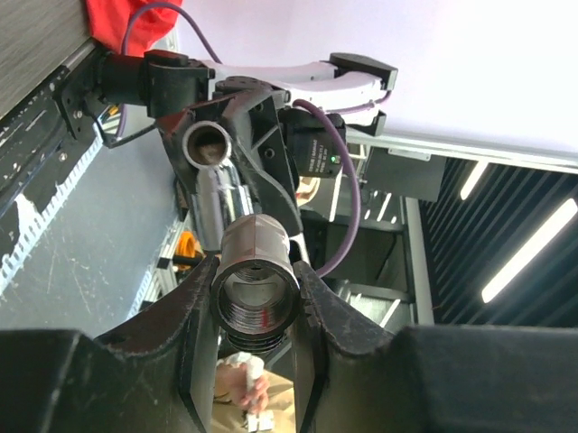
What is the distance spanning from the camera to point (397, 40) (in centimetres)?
73.5

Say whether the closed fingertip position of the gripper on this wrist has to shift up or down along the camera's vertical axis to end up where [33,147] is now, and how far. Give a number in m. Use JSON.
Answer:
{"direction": "up", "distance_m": 0.093}

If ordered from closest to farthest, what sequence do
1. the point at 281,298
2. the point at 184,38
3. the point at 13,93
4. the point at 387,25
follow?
the point at 281,298
the point at 13,93
the point at 387,25
the point at 184,38

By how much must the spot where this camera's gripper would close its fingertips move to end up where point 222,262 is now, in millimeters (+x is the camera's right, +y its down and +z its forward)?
(-6, -4, -29)

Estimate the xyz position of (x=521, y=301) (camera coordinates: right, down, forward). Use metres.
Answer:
(1.775, 0.656, 3.116)

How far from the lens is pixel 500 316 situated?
3330 mm

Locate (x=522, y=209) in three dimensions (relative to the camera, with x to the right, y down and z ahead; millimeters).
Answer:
(1874, -54, 3285)

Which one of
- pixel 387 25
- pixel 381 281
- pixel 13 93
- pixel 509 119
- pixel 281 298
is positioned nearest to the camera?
pixel 281 298

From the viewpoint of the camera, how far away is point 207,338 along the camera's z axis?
97mm

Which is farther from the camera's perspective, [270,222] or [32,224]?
[32,224]

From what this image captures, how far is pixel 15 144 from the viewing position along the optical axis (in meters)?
0.367

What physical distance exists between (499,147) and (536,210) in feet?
8.724

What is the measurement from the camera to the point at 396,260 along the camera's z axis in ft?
15.706

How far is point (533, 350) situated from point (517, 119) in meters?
0.938

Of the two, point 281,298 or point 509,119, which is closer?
point 281,298

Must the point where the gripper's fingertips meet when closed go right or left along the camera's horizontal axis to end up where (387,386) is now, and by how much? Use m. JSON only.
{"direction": "right", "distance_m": 0.025}

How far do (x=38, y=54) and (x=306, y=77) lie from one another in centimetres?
31.0

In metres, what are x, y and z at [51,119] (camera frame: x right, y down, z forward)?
(-0.267, -0.109, 0.416)

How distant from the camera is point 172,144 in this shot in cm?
17.9

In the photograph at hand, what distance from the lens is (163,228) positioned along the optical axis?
0.877 m

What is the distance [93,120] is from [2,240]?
7.83 inches

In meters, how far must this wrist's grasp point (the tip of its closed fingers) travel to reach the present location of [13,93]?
0.354

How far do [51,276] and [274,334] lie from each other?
1.471ft

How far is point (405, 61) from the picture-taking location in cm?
76.4

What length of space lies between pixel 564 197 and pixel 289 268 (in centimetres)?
335.0

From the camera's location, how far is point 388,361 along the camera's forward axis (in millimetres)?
40

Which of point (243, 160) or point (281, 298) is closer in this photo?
point (281, 298)
